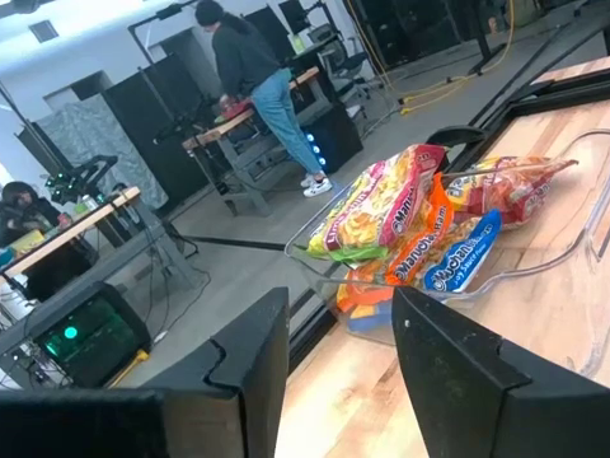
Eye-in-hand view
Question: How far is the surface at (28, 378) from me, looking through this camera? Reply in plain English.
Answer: 2.39 m, roughly.

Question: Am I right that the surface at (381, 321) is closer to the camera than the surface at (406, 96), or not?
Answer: Yes.

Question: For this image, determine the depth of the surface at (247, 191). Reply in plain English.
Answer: Approximately 3.68 m.

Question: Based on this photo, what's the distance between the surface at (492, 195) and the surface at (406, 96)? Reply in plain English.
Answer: That's roughly 4.30 m.

